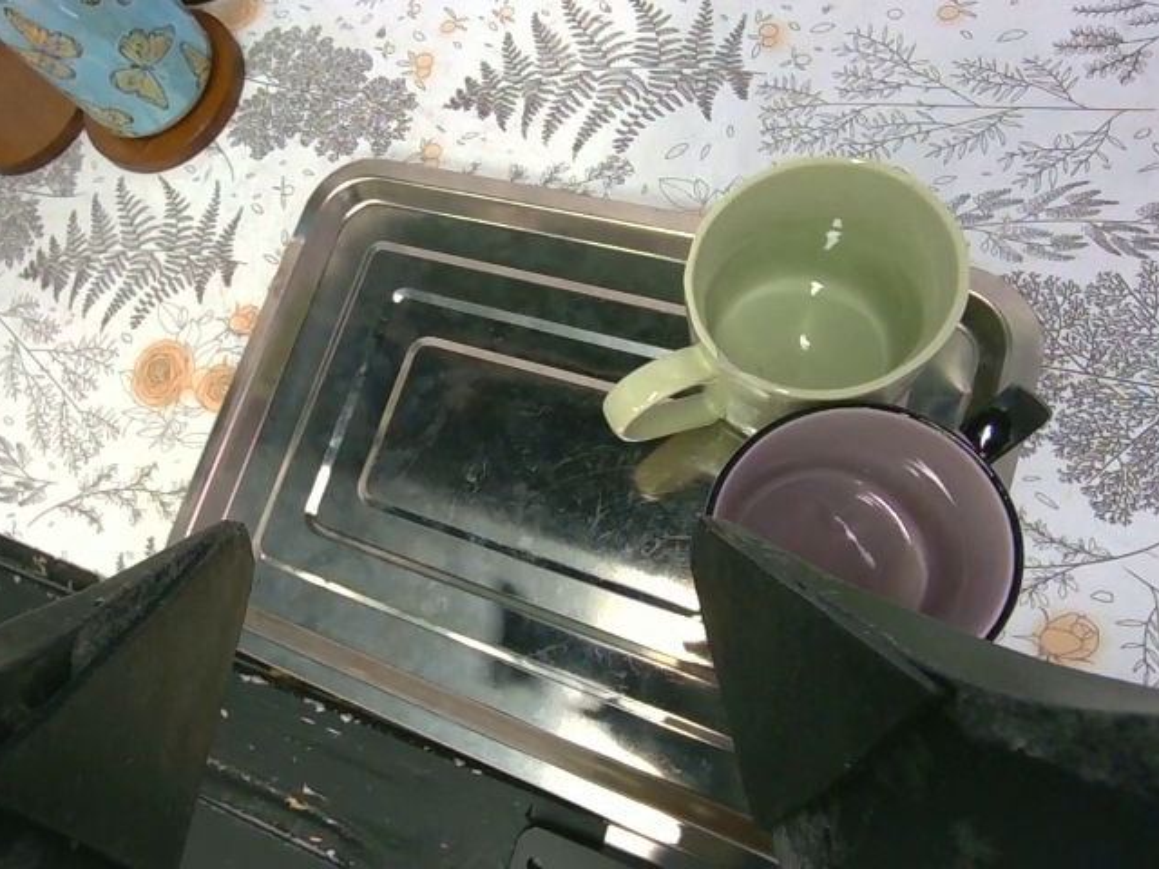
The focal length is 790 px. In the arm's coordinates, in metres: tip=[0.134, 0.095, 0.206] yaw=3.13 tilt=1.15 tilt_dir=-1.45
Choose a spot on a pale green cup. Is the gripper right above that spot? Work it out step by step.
Pale green cup: at (823, 299)
Going straight down, the gripper lands at: (611, 599)
Offset right in the picture ≈ 0.097 m
Offset up in the picture ≈ 0.123 m
Picture right, in the arm's axes = (cos(yaw), sin(yaw)) = (cos(3.13), sin(3.13)) = (-1.000, 0.012)
Picture up, in the arm's axes = (-sin(yaw), cos(yaw)) = (-0.012, -1.000)
Move = offset right · picture right + offset up · picture up = 0.097 · (-1.000, 0.012) + 0.123 · (-0.012, -1.000) = (-0.098, -0.122) m
New position = tip + move = (0.134, 0.095) + (-0.098, -0.122) = (0.036, -0.027) m
Length of the move = √((-0.098)² + (-0.122)²) = 0.156 m
Lined up (within 0.02 m)? 0.156 ≥ 0.02, so no
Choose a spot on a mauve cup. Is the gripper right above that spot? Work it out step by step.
Mauve cup: at (868, 516)
Going straight down, the gripper lands at: (611, 599)
Offset right in the picture ≈ 0.104 m
Offset up in the picture ≈ 0.029 m
Picture right, in the arm's axes = (cos(yaw), sin(yaw)) = (cos(3.13), sin(3.13)) = (-1.000, 0.012)
Picture up, in the arm's axes = (-sin(yaw), cos(yaw)) = (-0.012, -1.000)
Move = offset right · picture right + offset up · picture up = 0.104 · (-1.000, 0.012) + 0.029 · (-0.012, -1.000) = (-0.104, -0.028) m
New position = tip + move = (0.134, 0.095) + (-0.104, -0.028) = (0.030, 0.067) m
Length of the move = √((-0.104)² + (-0.028)²) = 0.108 m
Lined up (within 0.02 m)? 0.108 ≥ 0.02, so no
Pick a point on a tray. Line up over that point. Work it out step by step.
Tray: at (424, 453)
Going straight down, the gripper lands at: (611, 599)
Offset right in the picture ≈ -0.087 m
Offset up in the picture ≈ 0.071 m
Picture right, in the arm's axes = (cos(yaw), sin(yaw)) = (cos(3.13), sin(3.13)) = (-1.000, 0.012)
Picture up, in the arm's axes = (-sin(yaw), cos(yaw)) = (-0.012, -1.000)
Move = offset right · picture right + offset up · picture up = -0.087 · (-1.000, 0.012) + 0.071 · (-0.012, -1.000) = (0.086, -0.072) m
New position = tip + move = (0.134, 0.095) + (0.086, -0.072) = (0.220, 0.023) m
Length of the move = √(0.086² + (-0.072)²) = 0.112 m
Lined up before the move (within 0.02 m)? 0.112 ≥ 0.02, so no
